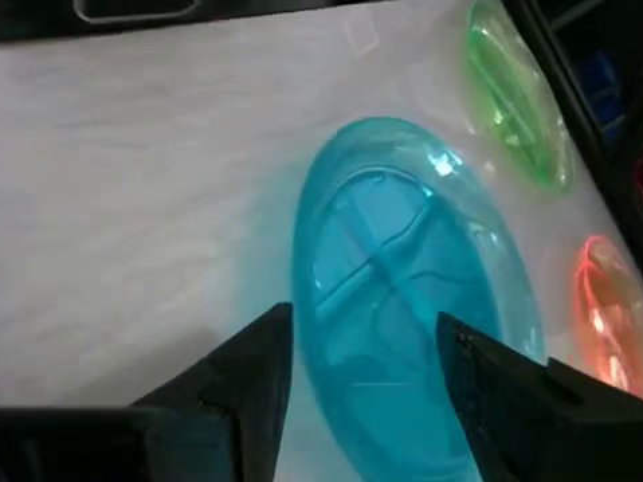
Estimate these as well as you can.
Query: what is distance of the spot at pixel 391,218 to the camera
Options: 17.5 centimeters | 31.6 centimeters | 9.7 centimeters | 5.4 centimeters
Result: 17.5 centimeters
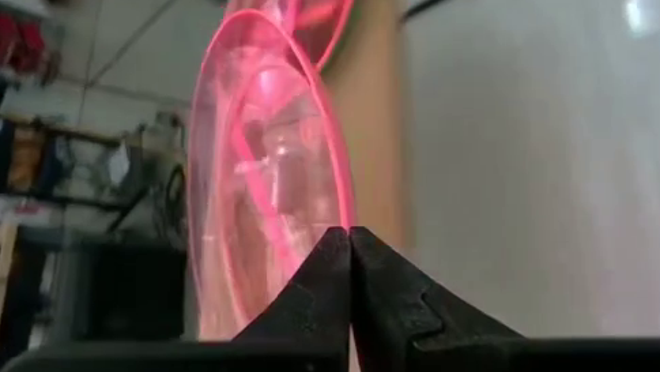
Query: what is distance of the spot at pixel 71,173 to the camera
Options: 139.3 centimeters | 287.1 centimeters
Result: 287.1 centimeters
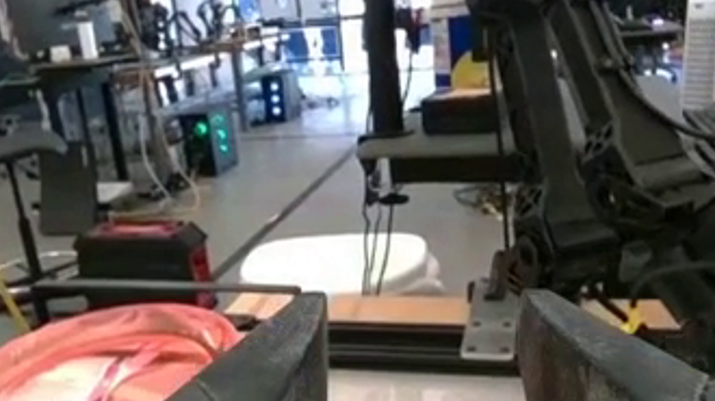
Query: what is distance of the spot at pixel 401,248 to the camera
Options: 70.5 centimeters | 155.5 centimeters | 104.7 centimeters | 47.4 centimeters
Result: 155.5 centimeters
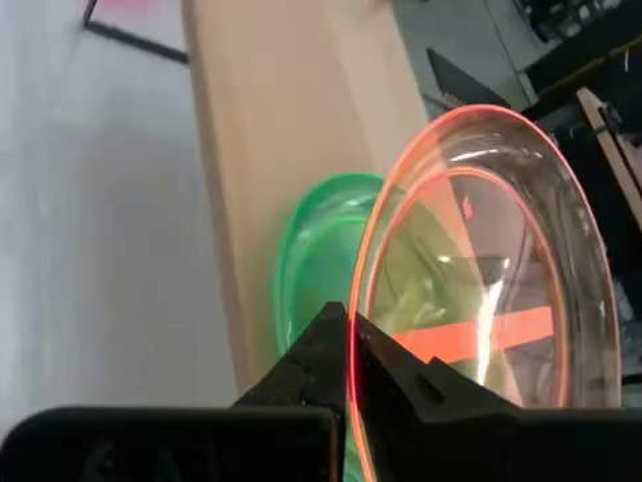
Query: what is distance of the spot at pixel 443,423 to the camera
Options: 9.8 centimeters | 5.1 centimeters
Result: 5.1 centimeters
